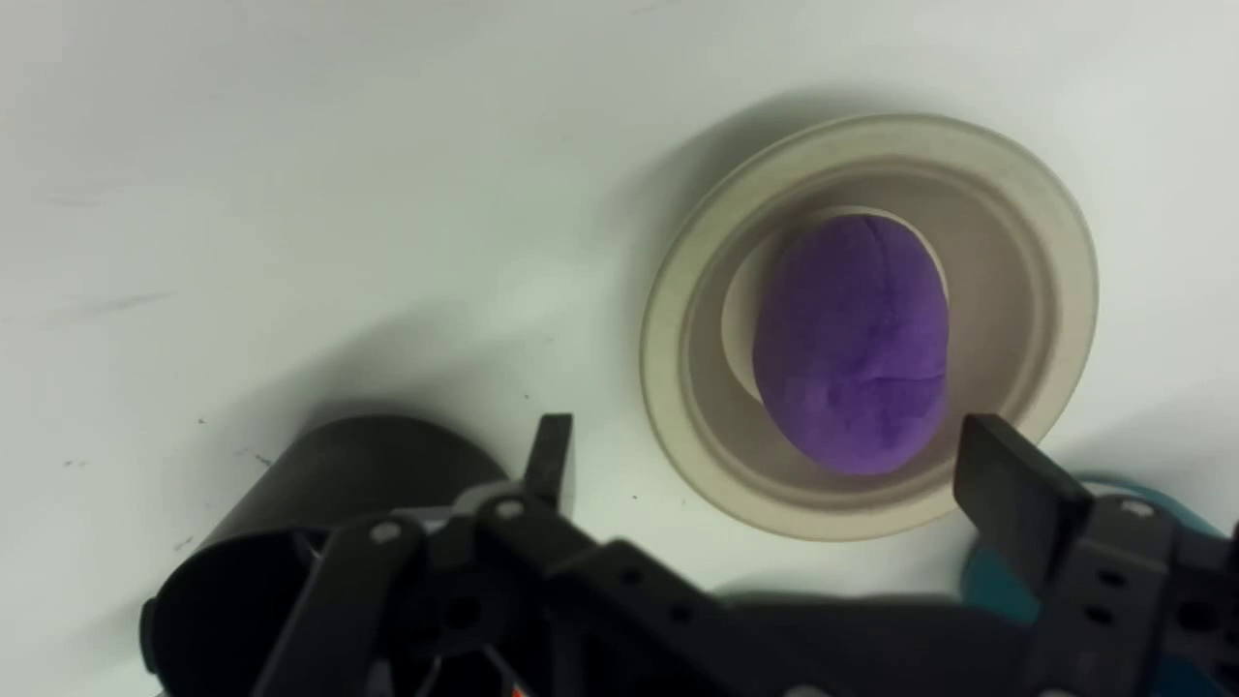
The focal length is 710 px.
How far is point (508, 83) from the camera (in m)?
0.24
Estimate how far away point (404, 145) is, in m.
0.25
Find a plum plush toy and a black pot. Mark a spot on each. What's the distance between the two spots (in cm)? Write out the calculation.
Plum plush toy: at (853, 348), depth ≈ 21.7 cm
Black pot: at (357, 475), depth ≈ 23.5 cm
Gap across the image ≈ 16.4 cm
Depth gap = 23.5 - 21.7 = 1.8 cm
Total distance = √(gap across the image² + depth gap²) = √(16.4² + 1.8²) = 16.5 cm
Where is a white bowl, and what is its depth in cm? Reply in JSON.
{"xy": [831, 523], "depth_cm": 28.0}
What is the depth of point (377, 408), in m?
0.29
